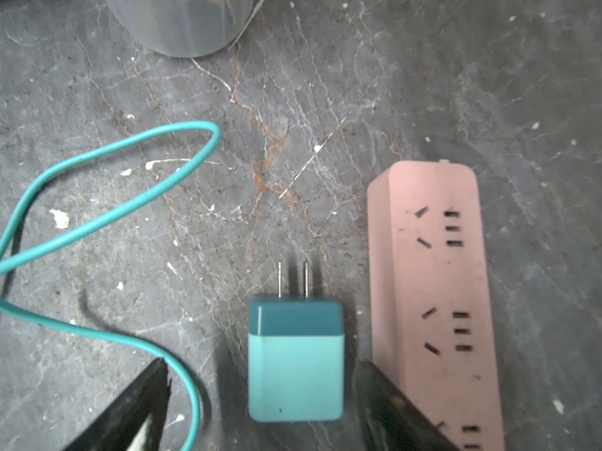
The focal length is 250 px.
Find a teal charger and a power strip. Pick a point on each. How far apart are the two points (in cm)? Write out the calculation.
Teal charger: at (295, 326), depth ≈ 10.0 cm
Power strip: at (433, 335), depth ≈ 10.7 cm
Gap in the image plane ≈ 6.0 cm
Depth gap = 10.7 - 10.0 = 0.7 cm
Straight-line distance = √(gap in the image plane² + depth gap²) = √(6.0² + 0.7²) = 6.0 cm
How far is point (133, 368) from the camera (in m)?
0.12
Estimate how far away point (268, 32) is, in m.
0.15
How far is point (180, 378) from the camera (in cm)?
8.5
